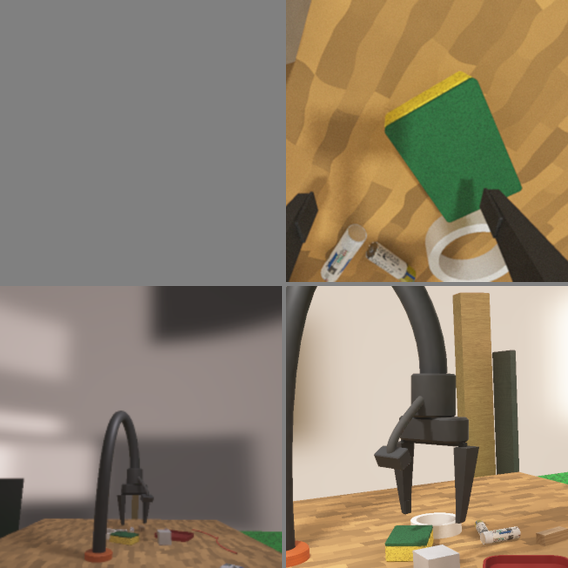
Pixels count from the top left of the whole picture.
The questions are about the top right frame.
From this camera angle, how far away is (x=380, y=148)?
0.182 m

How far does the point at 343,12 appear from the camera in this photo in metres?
0.135

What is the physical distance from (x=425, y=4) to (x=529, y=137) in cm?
13.7

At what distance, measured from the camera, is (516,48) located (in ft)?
0.538

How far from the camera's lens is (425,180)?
16.5cm

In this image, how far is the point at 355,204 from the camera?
206 millimetres

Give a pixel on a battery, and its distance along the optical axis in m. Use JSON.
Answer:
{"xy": [343, 252], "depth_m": 0.204}

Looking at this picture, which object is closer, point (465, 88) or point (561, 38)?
point (465, 88)

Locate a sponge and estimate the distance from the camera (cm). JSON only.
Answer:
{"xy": [453, 145], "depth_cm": 15.5}

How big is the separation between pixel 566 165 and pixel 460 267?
15.9cm

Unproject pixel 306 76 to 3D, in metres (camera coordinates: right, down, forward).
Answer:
(-0.087, -0.047, 0.147)

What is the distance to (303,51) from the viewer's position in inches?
5.51

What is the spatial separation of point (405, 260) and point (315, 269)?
0.106m

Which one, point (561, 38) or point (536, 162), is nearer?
point (561, 38)

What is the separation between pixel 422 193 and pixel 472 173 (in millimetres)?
63

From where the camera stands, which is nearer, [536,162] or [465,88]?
[465,88]

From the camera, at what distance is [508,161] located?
168 mm

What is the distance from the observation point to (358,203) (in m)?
0.205

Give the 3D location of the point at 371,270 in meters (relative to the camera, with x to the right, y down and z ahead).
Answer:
(-0.067, 0.156, 0.253)
